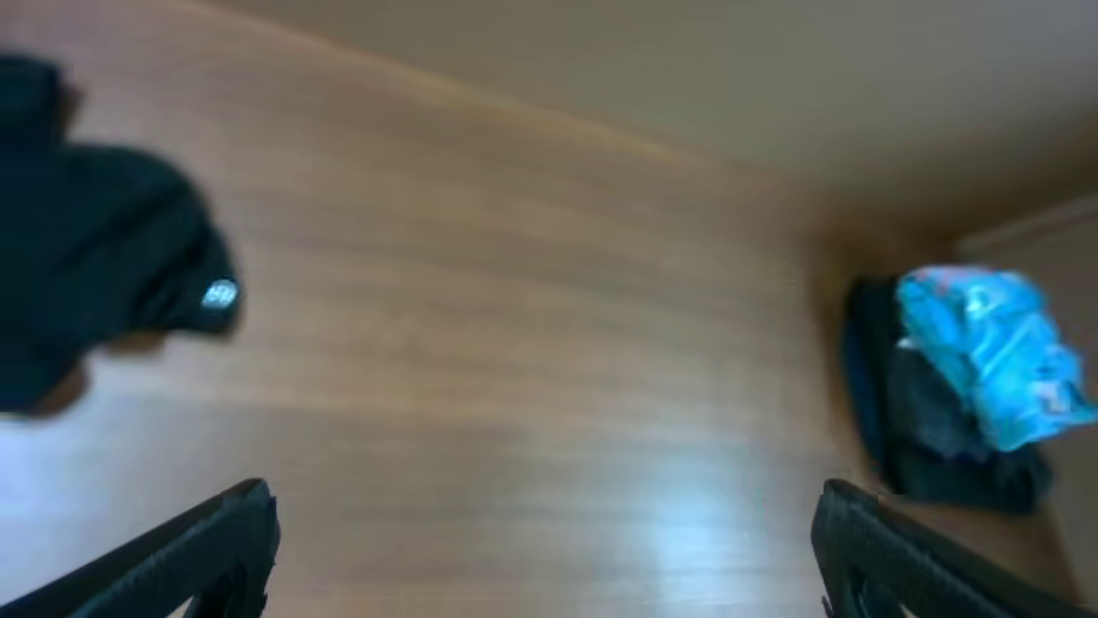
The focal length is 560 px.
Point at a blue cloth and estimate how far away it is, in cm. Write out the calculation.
Position in the image: (978, 323)
Opposite edges: (946, 266), (1045, 436)
Span in pixels = √((1045 − 946)² + (436 − 266)²) = 197 px
True span ≈ 21.2 cm
Distance = focal length × true span / span in pixels = 560 × 21.2 / 197 = 60.3 cm
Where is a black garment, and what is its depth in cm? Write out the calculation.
Position in the image: (1001, 481)
Opposite edges: (845, 329), (999, 511)
Span in pixels = √((999 − 845)² + (511 − 329)²) = 238 px
True span ≈ 28.4 cm
Distance = focal length × true span / span in pixels = 560 × 28.4 / 238 = 66.8 cm
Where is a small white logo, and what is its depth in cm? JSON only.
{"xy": [218, 297], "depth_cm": 42.7}
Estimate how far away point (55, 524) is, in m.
0.35
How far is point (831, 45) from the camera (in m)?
0.56
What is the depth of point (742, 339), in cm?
65.9
